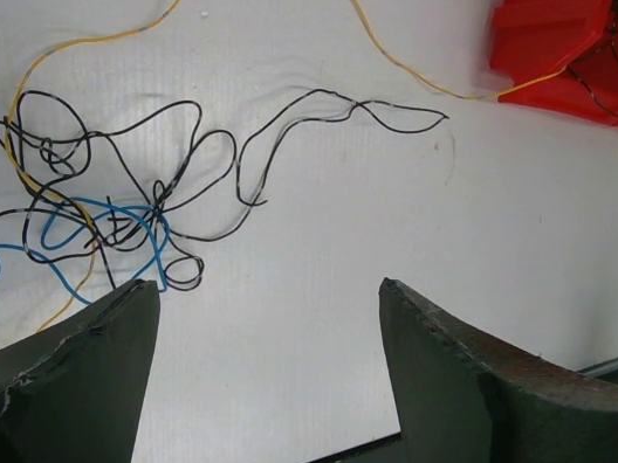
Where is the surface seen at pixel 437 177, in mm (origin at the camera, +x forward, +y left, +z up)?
(363, -89, 38)

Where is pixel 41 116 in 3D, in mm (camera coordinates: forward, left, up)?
(229, 126, 54)

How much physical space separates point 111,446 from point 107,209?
0.171 metres

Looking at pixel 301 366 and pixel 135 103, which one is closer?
pixel 135 103

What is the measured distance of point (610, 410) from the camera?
0.051 meters

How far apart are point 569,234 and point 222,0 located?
1.177 ft

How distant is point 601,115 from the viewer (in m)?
0.371

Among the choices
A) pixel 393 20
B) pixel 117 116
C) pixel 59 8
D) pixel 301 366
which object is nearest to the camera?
pixel 59 8

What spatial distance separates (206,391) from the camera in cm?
31.4

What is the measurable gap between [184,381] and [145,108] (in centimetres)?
16.3

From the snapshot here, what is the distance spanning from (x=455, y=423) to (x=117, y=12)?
0.231 metres

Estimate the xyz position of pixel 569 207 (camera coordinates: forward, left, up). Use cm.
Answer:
(44.9, -22.1, 2.1)

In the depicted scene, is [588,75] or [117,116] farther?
[588,75]

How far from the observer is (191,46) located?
256mm

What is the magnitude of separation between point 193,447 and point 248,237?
141 mm

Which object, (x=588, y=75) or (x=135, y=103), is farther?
(x=588, y=75)

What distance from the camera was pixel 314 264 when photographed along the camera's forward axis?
0.329 m

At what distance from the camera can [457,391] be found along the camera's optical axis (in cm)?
9.0

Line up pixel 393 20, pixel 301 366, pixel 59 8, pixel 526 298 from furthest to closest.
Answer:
pixel 526 298, pixel 301 366, pixel 393 20, pixel 59 8

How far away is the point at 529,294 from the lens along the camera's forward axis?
45.2 centimetres

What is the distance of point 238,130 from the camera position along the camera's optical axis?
28.0 centimetres

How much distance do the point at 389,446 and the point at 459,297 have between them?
5.24 inches

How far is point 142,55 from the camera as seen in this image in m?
0.245
